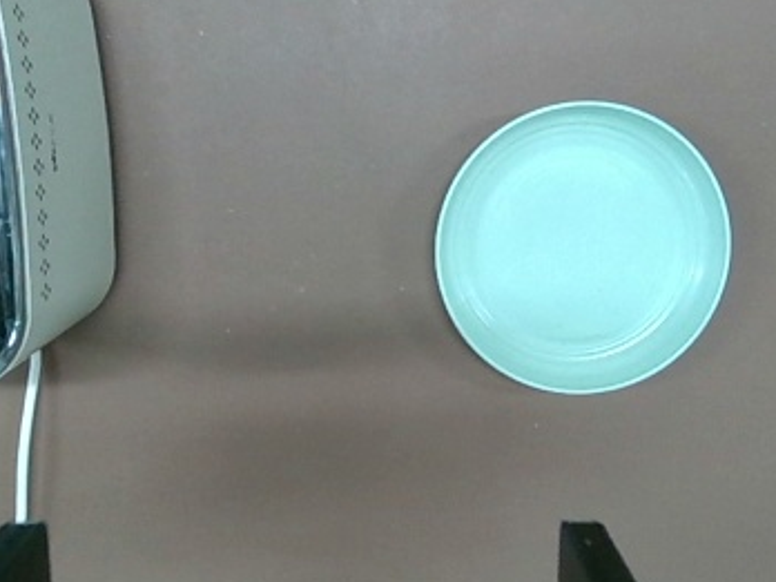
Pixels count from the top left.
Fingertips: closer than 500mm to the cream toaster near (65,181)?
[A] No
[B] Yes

B

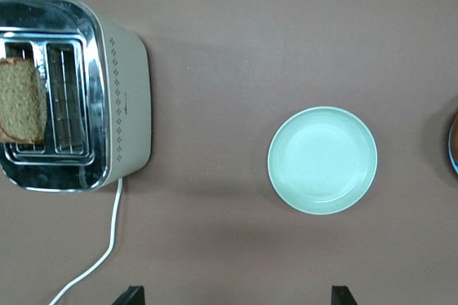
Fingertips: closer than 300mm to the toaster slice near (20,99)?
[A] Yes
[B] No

B

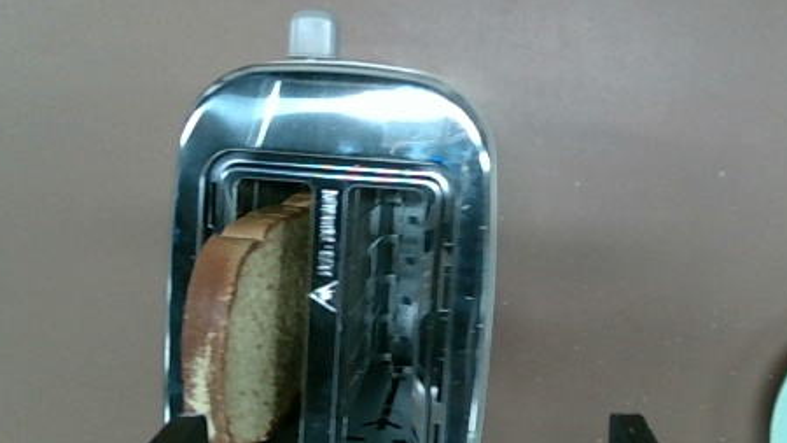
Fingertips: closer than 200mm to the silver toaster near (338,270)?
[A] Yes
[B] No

A

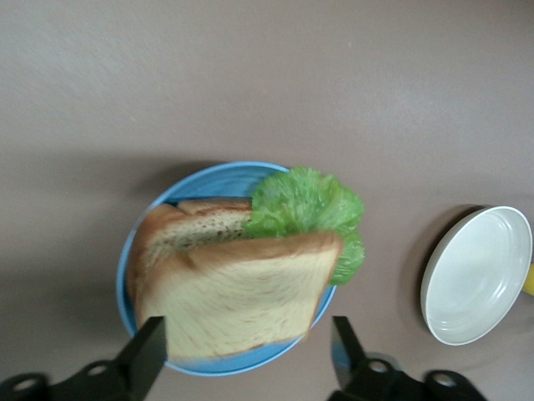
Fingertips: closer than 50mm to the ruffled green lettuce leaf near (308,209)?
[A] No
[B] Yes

A

